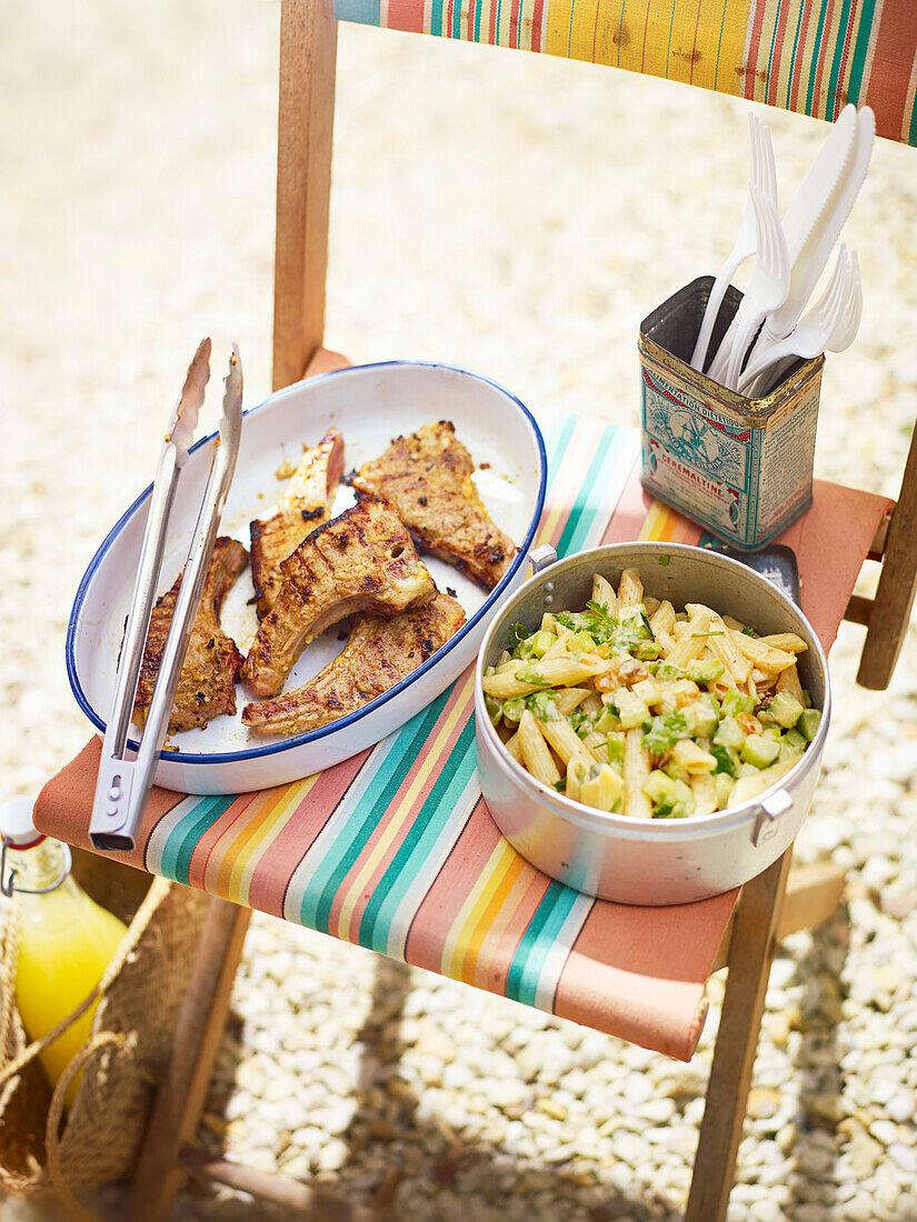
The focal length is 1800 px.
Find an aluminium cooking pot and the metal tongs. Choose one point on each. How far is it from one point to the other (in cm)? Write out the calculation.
Aluminium cooking pot: at (650, 841), depth ≈ 74.5 cm
Metal tongs: at (115, 750), depth ≈ 77.1 cm
Gap across the image ≈ 23.0 cm
Depth gap = 77.1 - 74.5 = 2.6 cm
Total distance = √(gap across the image² + depth gap²) = √(23.0² + 2.6²) = 23.1 cm
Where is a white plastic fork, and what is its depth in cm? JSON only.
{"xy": [743, 237], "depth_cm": 86.3}
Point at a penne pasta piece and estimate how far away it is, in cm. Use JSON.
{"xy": [635, 777], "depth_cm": 77.4}
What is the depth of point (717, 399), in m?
0.849
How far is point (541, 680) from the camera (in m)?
0.799
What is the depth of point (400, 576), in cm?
86.3
